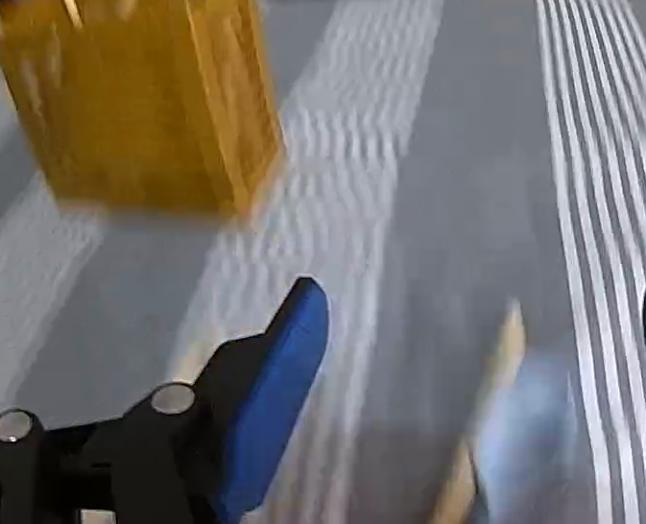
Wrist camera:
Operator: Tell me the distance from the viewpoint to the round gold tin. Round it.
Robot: I can't see the round gold tin here.
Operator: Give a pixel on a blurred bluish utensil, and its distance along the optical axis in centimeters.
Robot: (x=524, y=428), 22 cm
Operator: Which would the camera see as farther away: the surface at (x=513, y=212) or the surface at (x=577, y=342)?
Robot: the surface at (x=513, y=212)
